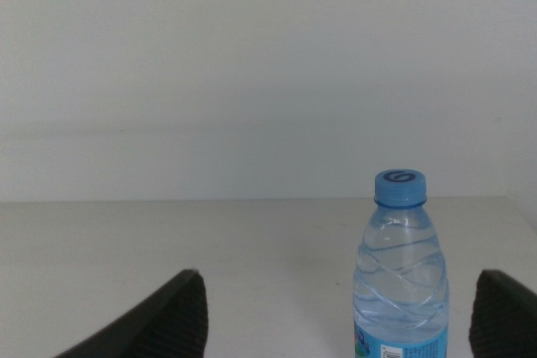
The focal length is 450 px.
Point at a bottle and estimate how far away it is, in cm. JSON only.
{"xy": [400, 277], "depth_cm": 27.6}
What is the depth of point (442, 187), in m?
0.652
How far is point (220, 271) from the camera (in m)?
0.500
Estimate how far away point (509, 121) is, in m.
0.609
